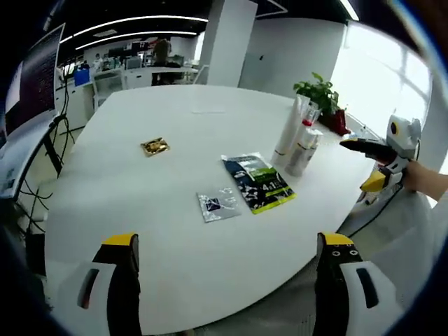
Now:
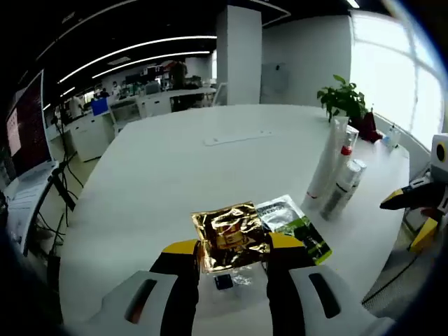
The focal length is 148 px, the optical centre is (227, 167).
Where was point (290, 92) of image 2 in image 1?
[269, 82]
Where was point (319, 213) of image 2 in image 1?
[285, 169]
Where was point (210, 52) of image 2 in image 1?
[196, 34]
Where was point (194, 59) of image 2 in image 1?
[179, 39]
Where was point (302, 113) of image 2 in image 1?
[276, 101]
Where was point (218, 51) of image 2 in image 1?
[206, 34]
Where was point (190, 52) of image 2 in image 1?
[176, 32]
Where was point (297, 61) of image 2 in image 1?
[281, 55]
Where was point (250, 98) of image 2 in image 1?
[229, 82]
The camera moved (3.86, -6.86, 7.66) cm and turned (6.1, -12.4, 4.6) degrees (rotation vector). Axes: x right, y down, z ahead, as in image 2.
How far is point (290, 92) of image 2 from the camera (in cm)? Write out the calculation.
Same point in image 1: (269, 82)
Lens distortion: too large to triangulate
Depth by eye ≈ 263.4 cm
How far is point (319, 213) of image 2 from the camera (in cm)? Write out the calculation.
Same point in image 1: (285, 169)
Lens distortion: too large to triangulate
Depth by eye ≈ 24.9 cm
